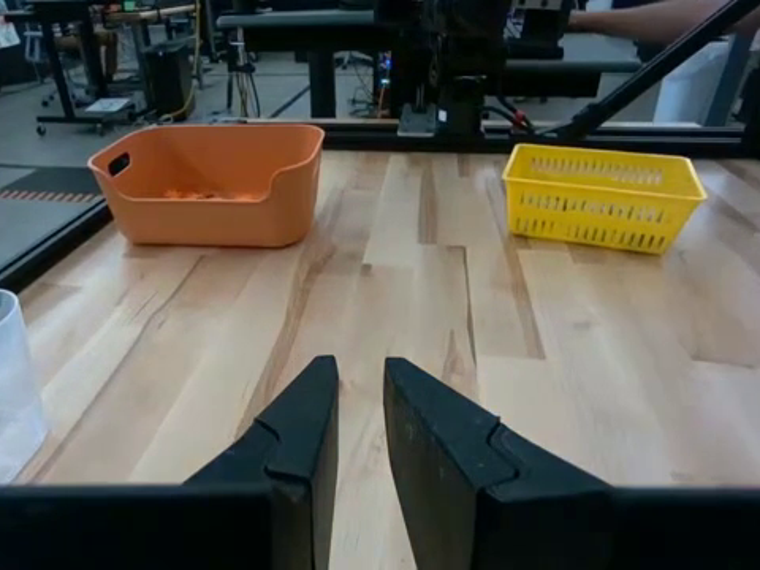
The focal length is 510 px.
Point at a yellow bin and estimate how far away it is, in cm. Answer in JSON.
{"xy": [607, 198], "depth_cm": 41.5}
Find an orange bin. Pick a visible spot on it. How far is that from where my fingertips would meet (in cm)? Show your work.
Where the fingertips would meet: at (362, 379), depth ~ 11.0 cm
Orange bin: at (209, 184), depth ~ 56.7 cm
Forward = object depth - fingertip depth = 56.7 - 11.0 = 45.7 cm
Right of the fingertips ~ -12.6 cm
Down from the fingertips ~ -13.6 cm
Straight-line distance = sqrt(forward**2 + right**2 + down**2) = sqrt(45.7**2 + (-12.6)**2 + (-13.6)**2) = 49.3 cm
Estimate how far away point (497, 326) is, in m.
0.35
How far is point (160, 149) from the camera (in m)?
0.55
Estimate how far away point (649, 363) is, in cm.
31.4
